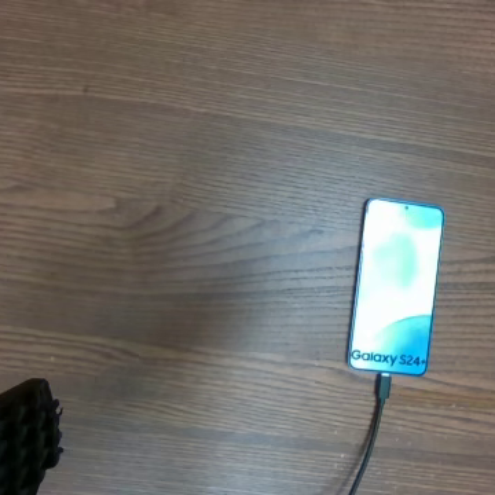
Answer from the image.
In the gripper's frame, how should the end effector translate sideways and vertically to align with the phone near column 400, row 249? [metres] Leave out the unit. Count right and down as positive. 0.118, 0.110
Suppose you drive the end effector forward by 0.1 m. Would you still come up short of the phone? yes
